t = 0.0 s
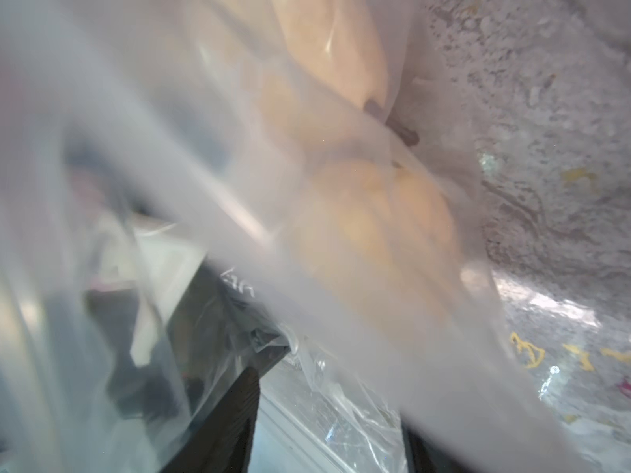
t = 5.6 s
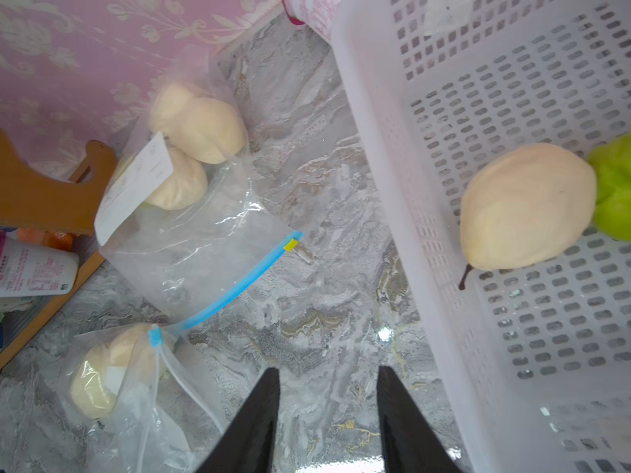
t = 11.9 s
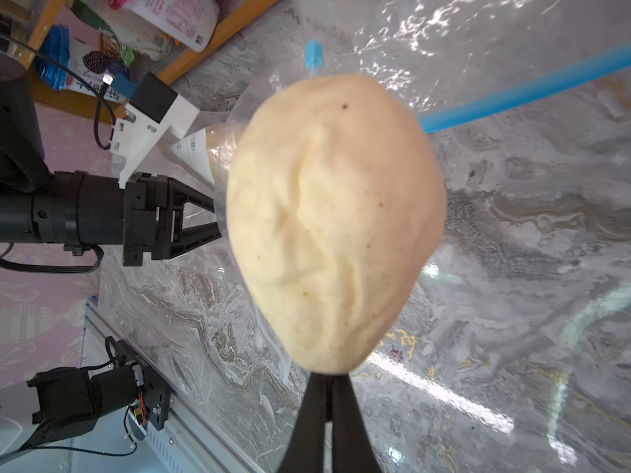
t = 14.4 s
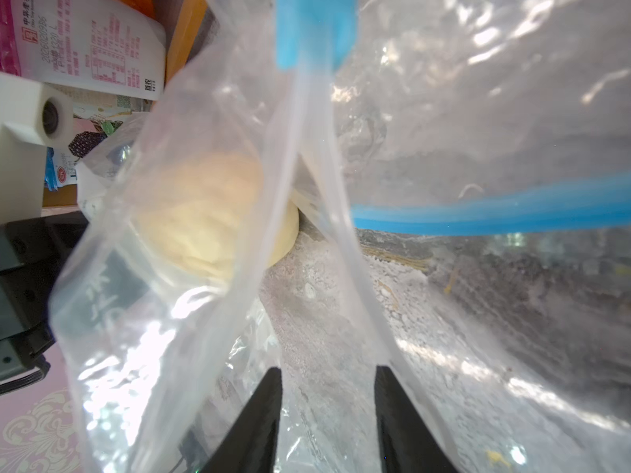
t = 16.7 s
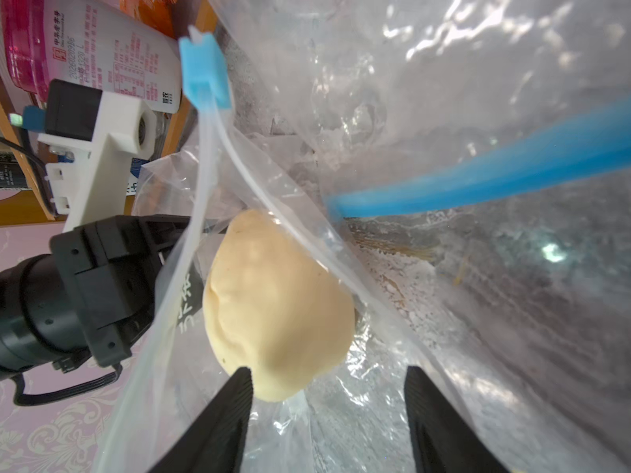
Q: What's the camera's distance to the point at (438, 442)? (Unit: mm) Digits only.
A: 68
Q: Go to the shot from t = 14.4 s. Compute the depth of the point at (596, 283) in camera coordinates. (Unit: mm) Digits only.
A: 78
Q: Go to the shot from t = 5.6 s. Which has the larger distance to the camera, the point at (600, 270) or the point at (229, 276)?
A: point at (229, 276)
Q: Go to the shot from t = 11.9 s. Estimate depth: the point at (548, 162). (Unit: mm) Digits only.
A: 175
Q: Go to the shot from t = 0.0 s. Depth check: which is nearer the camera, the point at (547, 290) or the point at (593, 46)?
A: point at (593, 46)
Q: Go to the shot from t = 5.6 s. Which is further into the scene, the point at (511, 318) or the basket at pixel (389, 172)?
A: point at (511, 318)
